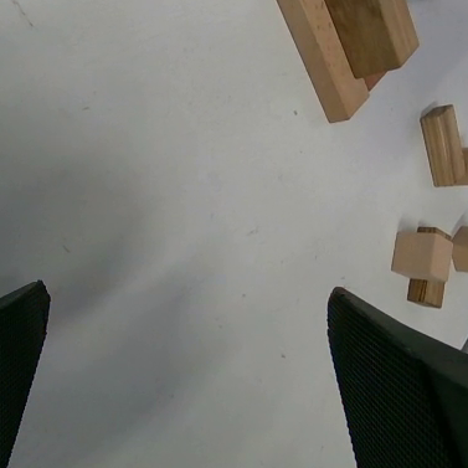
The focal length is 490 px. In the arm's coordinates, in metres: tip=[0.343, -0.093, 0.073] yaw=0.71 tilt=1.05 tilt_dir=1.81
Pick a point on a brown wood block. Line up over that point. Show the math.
Brown wood block: pixel (343, 92)
Where the gripper would land: (88, 279)
Error right in the image ~ 0.155 m
Error up in the image ~ 0.107 m
Image right, in the arm's axes = (cos(yaw), sin(yaw)) = (cos(0.71), sin(0.71)) = (0.758, 0.652)
Image up, in the arm's axes = (-sin(yaw), cos(yaw)) = (-0.652, 0.758)
Move = error right * image right + error up * image up = 0.155 * (0.758, 0.652) + 0.107 * (-0.652, 0.758) = (0.048, 0.182) m
Target = tip + move = (0.343, -0.093) + (0.048, 0.182) = (0.391, 0.089) m
Distance to move = sqrt(0.048**2 + 0.182**2) = 0.188 m
Lined up to begin with (within 0.02 m)? 0.188 >= 0.02, so no
